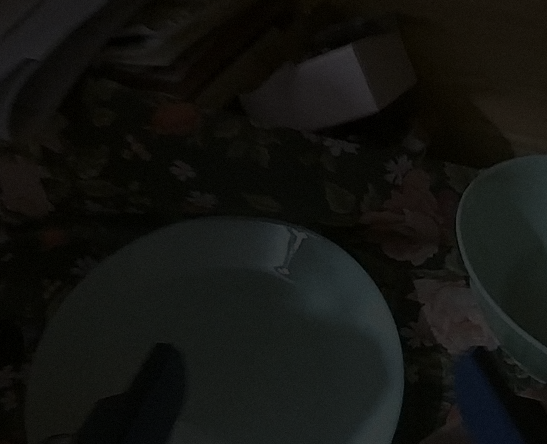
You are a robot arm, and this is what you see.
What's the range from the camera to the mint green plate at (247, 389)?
207 millimetres
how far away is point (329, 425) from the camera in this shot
184 millimetres
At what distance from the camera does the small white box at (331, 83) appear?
210 millimetres
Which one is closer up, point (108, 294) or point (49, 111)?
Point (49, 111)
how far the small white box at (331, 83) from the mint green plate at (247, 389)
146 millimetres
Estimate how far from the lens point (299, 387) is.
203 millimetres
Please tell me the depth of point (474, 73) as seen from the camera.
239 millimetres
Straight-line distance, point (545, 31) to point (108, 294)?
273 millimetres
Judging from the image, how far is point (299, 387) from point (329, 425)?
25 millimetres
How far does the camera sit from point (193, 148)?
215 millimetres
